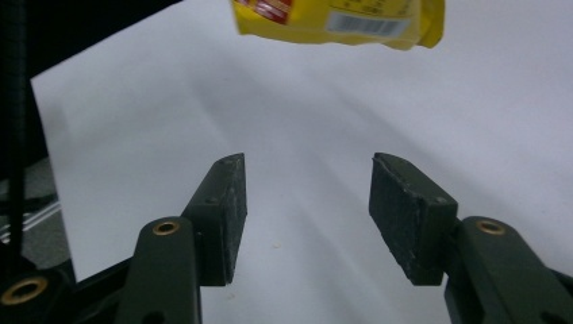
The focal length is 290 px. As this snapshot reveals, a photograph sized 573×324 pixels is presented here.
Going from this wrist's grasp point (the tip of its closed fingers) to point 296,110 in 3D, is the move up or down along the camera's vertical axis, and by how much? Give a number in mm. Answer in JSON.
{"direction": "up", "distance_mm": 45}

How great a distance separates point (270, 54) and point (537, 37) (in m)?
0.205

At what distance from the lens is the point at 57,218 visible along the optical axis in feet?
3.557

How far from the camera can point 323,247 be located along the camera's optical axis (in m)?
0.159

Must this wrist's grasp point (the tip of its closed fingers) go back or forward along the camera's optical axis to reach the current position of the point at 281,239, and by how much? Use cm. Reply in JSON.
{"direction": "forward", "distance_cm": 5.4}

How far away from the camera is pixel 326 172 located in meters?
0.185

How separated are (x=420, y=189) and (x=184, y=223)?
2.37 inches

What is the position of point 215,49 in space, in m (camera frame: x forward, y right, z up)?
(0.291, -0.070, 0.112)

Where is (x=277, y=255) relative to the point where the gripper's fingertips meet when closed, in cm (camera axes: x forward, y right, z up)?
(4.9, -1.3, -4.5)

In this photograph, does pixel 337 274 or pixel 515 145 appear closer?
pixel 337 274

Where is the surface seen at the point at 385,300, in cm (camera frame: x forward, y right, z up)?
(13.8, 4.7, -6.6)

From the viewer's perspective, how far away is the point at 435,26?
6.12 inches

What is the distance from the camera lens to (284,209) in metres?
0.177

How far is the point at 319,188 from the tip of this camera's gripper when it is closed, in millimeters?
70

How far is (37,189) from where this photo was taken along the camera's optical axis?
46.78 inches

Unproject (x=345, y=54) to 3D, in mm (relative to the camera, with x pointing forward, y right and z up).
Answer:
(248, 50, 90)

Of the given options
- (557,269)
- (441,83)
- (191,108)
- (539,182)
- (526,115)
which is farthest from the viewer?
(191,108)

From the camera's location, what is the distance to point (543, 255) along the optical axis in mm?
135

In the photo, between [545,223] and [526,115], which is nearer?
[545,223]

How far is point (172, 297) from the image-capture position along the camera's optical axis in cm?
5.0

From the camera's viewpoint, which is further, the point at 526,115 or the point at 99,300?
the point at 526,115

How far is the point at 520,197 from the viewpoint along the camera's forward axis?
152 millimetres

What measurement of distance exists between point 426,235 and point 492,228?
0.047 ft

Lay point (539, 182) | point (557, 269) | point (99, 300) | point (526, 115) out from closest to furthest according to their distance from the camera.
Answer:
point (99, 300) → point (557, 269) → point (539, 182) → point (526, 115)

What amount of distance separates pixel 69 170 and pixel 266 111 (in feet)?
0.553

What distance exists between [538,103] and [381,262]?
0.145m

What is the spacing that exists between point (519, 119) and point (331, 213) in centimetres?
13.0
